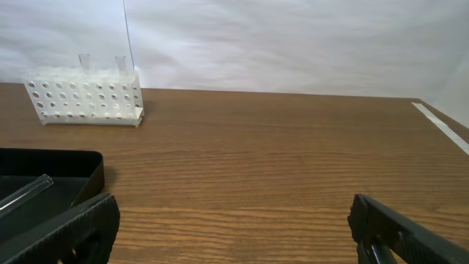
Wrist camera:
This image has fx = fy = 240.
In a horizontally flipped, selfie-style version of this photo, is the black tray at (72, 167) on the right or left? right
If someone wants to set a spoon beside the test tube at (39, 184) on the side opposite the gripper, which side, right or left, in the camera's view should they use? left
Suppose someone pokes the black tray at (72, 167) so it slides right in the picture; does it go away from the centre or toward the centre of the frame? toward the centre
